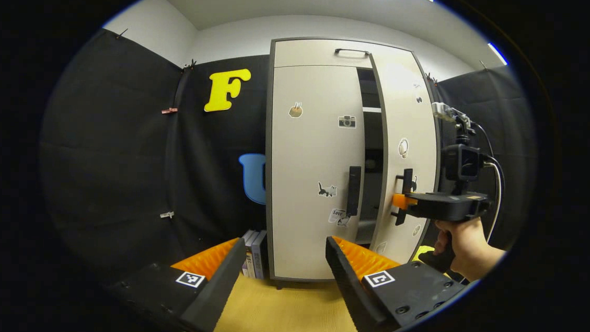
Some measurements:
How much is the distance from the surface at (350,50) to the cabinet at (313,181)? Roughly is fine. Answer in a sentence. I get 49 centimetres.
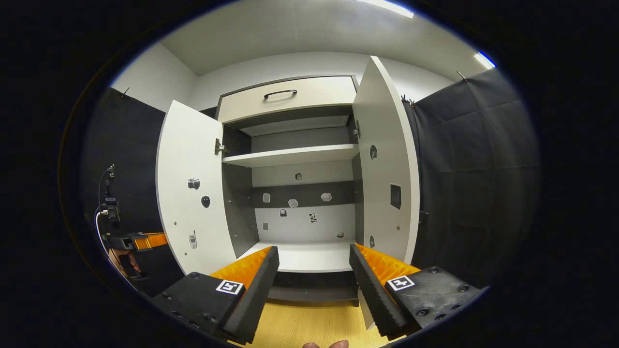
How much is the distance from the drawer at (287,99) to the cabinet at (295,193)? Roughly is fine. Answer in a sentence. I get 45 centimetres.
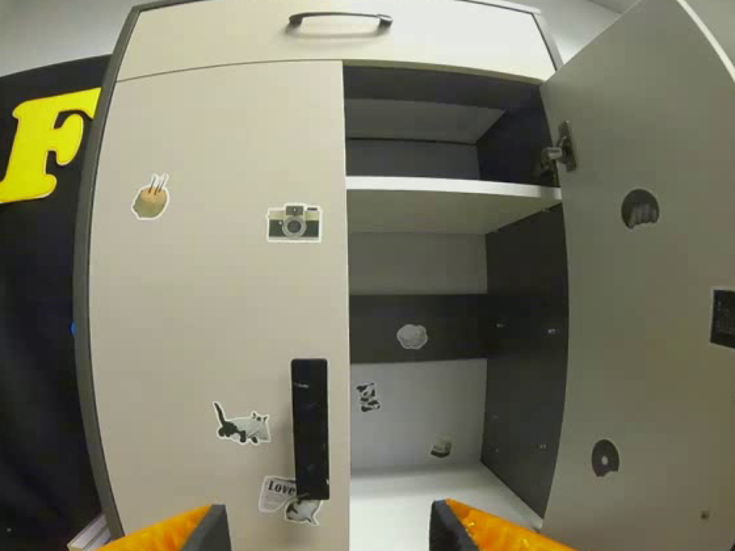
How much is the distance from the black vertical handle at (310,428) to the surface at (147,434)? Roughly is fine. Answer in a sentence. I get 17 centimetres.
